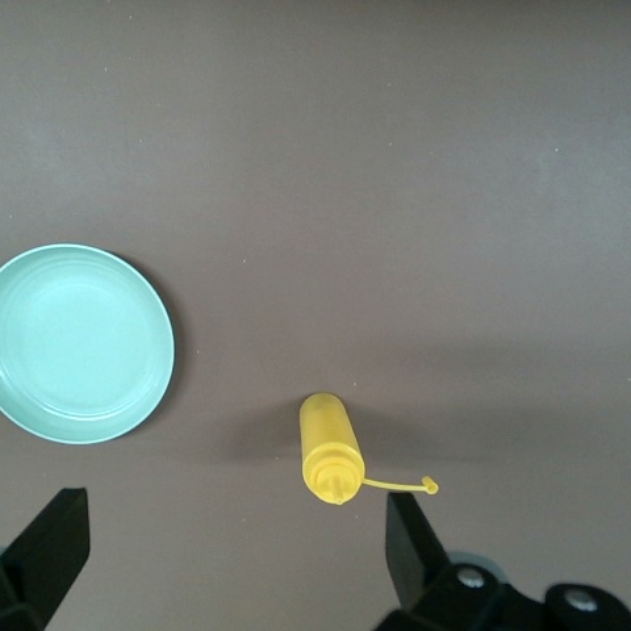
side offset the mint-green plate seen at column 72, row 342 = 18.8 cm left
